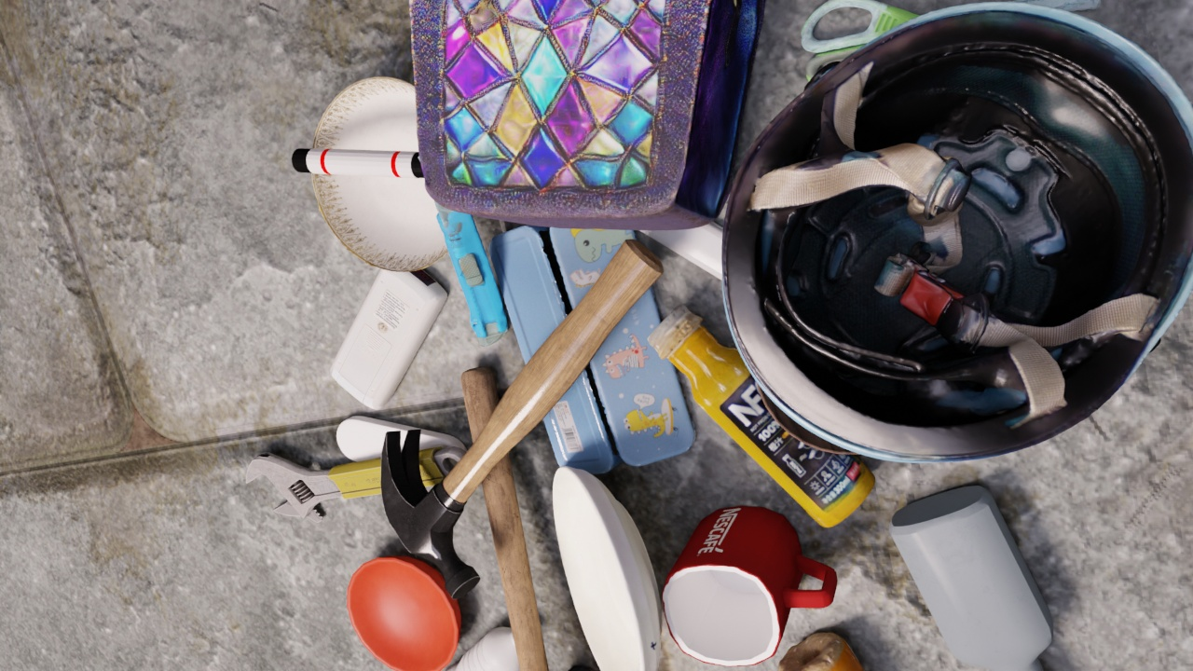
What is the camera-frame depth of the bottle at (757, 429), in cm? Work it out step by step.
Edges: (665, 317), (856, 508)
Actual size parallel to the image plane ≈ 19.5 cm
Size in pixels = sqrt((856 - 665)^2 + (508 - 317)^2) = 270 px
Focal length ≈ 860 px
Depth = focal length * actual size / size in pixels = 860 * 19.5 / 270 = 62.1 cm
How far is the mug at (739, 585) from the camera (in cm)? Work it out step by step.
Edges: (676, 643), (795, 531)
Actual size parallel to the image plane ≈ 12.0 cm
Size in pixels = sqrt((795 - 676)^2 + (643 - 531)^2) = 163 px
Depth = focal length * actual size / size in pixels = 860 * 12.0 / 163 = 63.3 cm
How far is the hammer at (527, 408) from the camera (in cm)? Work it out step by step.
Edges: (647, 249), (445, 589)
Actual size parallel to the image plane ≈ 30.0 cm
Size in pixels = sqrt((647 - 445)^2 + (589 - 249)^2) = 395 px
Depth = focal length * actual size / size in pixels = 860 * 30.0 / 395 = 65.3 cm
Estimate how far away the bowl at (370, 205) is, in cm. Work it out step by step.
Edges: (362, 78), (401, 272)
Actual size parallel to the image plane ≈ 15.5 cm
Size in pixels = sqrt((401 - 362)^2 + (272 - 78)^2) = 198 px
Depth = focal length * actual size / size in pixels = 860 * 15.5 / 198 = 67.3 cm
